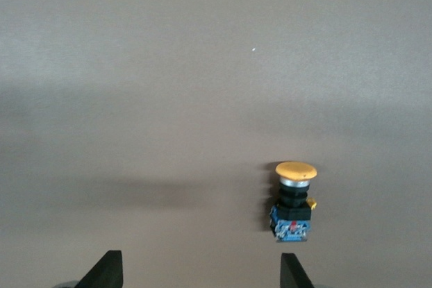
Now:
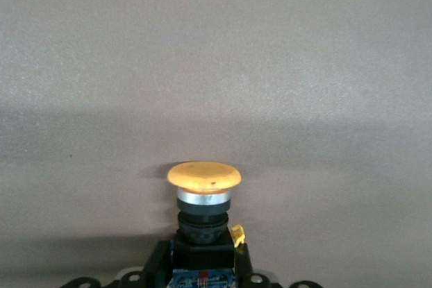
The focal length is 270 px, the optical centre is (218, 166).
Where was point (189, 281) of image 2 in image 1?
[286, 226]
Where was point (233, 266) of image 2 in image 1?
[310, 219]
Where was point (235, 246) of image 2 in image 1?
[311, 209]
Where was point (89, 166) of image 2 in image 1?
[230, 163]
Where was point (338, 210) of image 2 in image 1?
[372, 192]
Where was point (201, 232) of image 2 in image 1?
[293, 201]
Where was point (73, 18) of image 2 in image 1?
[229, 84]
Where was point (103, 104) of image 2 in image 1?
[240, 129]
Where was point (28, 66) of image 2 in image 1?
[204, 110]
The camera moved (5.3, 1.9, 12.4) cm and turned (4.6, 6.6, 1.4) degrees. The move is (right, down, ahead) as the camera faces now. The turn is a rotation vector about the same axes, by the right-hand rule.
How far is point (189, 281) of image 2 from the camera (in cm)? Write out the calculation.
Same point in image 1: (286, 226)
Lens distortion: small
With the camera's turn undone = (286, 226) rotated by (-4.6, -6.6, -1.4) degrees = (256, 246)
Parallax in x = 256 − 189 = 67 px
Pixels from centre = 256 − 218 = 38 px
Depth = (focal length × move right − pixels from centre × move ahead) ÷ parallax = (270 × 5.3 − 38 × 12.4) ÷ 67 = (1431 − 471.2) ÷ 67 = 959.8 ÷ 67 = 14.3 cm
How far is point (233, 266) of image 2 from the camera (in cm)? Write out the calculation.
Same point in image 1: (310, 219)
Lens distortion: small
With the camera's turn undone = (310, 219) rotated by (-4.6, -6.6, -1.4) degrees = (279, 238)
Parallax in x = 279 − 233 = 46 px
Pixels from centre = 279 − 218 = 61 px
Depth = (focal length × move right − pixels from centre × move ahead) ÷ parallax = (270 × 5.3 − 61 × 12.4) ÷ 46 = (1431 − 756.4) ÷ 46 = 674.6 ÷ 46 = 14.7 cm
